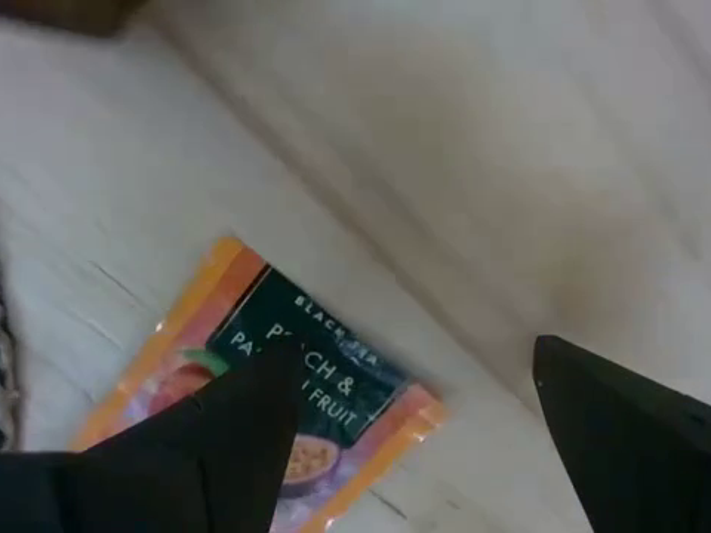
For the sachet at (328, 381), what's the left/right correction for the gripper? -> 2.1 cm to the left
